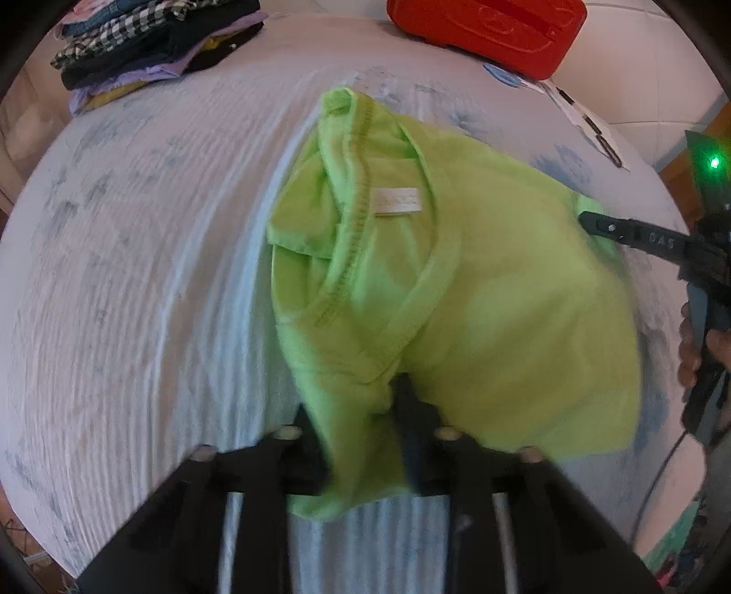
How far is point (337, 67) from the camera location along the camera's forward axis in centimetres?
23.6

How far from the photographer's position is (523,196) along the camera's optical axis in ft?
0.557

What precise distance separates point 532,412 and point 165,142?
13.99 inches

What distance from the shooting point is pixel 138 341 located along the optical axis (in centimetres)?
13.1

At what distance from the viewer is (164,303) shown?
5.50 inches

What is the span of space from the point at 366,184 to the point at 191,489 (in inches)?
5.94

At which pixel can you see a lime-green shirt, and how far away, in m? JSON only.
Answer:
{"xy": [480, 283], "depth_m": 0.141}

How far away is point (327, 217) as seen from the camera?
14.5cm

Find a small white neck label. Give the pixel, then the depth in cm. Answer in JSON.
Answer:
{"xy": [396, 201], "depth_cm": 13.8}

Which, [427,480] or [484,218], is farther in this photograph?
[484,218]

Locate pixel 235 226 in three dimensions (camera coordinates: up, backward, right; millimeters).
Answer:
(49, -160, -81)

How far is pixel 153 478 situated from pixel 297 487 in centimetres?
12.8

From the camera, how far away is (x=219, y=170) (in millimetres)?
172

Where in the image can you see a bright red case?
(484, 27)

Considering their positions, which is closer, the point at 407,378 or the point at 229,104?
the point at 407,378

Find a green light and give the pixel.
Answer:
(714,162)

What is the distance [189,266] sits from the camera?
149 mm

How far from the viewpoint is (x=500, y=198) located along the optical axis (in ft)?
0.538

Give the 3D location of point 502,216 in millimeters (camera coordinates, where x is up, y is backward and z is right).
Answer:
(57, -158, 91)

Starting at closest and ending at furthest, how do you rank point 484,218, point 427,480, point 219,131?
1. point 427,480
2. point 484,218
3. point 219,131

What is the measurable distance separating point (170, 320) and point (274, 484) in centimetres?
12.6
